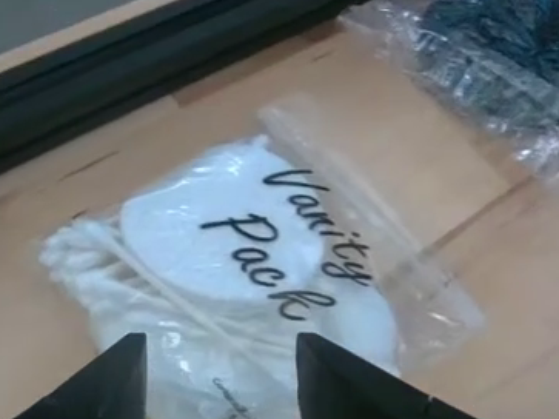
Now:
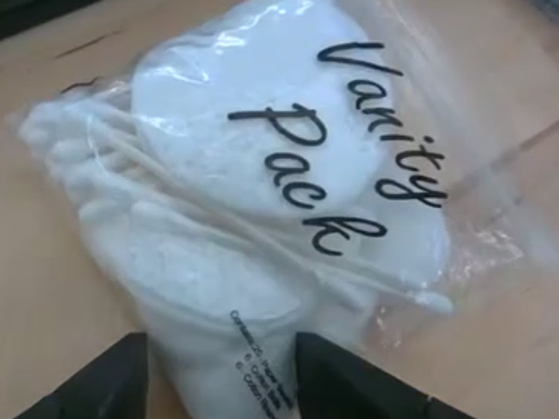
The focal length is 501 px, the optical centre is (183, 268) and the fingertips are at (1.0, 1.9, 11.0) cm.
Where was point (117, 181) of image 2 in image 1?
[117, 286]
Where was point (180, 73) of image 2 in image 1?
[159, 202]
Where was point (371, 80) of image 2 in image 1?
[306, 194]
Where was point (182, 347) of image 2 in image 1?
out of view
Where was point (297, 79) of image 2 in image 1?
[249, 196]
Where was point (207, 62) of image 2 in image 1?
[179, 192]
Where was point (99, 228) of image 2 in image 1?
[105, 326]
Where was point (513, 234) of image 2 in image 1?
[446, 310]
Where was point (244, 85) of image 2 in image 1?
[209, 204]
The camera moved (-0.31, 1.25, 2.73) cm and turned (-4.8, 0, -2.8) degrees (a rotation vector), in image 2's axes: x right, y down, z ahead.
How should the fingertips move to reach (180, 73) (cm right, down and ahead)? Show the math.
Same point in image 1: (159, 202)
Lens distortion: small
Corrected for the turn = (159, 202) rotated by (4.8, 0, 2.8) degrees = (163, 158)
Parallax in y = 158 - 73 = 85 px
Pixels from centre = 158 - 268 = -110 px
Depth = (focal length * move down - pixels from centre * move ahead) / parallax = (501 * 1.25 - (-110) * 2.73) / 85 = (626.25 - (-300.3)) / 85 = 926.55 / 85 = 10.9 cm
Right of the camera = (x - centre x) * depth / focal length = (180 - 183) * 10.9 / 501 = -0.1 cm
Down from the camera = (y - centre y) * depth / focal length = (73 - 268) * 10.9 / 501 = -4.2 cm
Offset = (right, down, depth) - fingertips = (-0.1, -4.2, 10.9) - (1.0, 1.9, 11.0) = (-1.1, -6.1, -0.1) cm
Would closing now pinch that exact spot? no
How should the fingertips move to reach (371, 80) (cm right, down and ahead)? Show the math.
Same point in image 1: (306, 194)
Lens distortion: small
Corrected for the turn = (306, 194) rotated by (4.8, 0, 2.8) degrees = (312, 157)
Parallax in y = 157 - 80 = 77 px
Pixels from centre = 157 - 268 = -111 px
Depth = (focal length * move down - pixels from centre * move ahead) / parallax = (501 * 1.25 - (-111) * 2.73) / 77 = (626.25 - (-303.03)) / 77 = 929.28 / 77 = 12.1 cm
Right of the camera = (x - centre x) * depth / focal length = (371 - 183) * 12.1 / 501 = 4.5 cm
Down from the camera = (y - centre y) * depth / focal length = (80 - 268) * 12.1 / 501 = -4.5 cm
Offset = (right, down, depth) - fingertips = (4.5, -4.5, 12.1) - (1.0, 1.9, 11.0) = (3.5, -6.4, 1.1) cm
Would closing now pinch that exact spot? no
